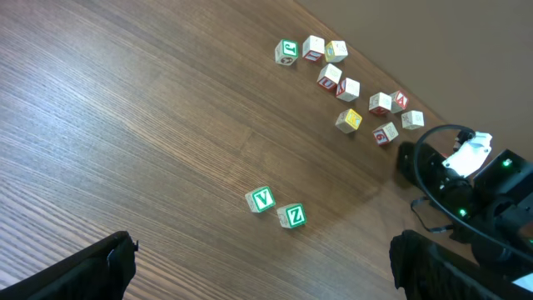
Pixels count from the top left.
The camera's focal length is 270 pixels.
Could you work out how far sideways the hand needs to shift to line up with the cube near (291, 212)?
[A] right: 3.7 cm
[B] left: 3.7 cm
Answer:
A
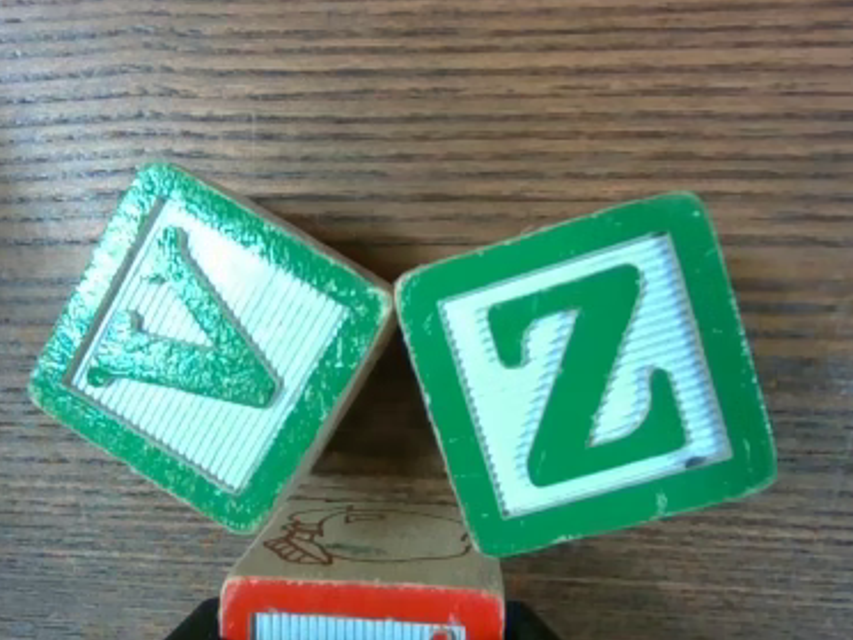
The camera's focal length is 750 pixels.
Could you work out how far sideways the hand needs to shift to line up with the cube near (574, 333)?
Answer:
right: 2.0 cm
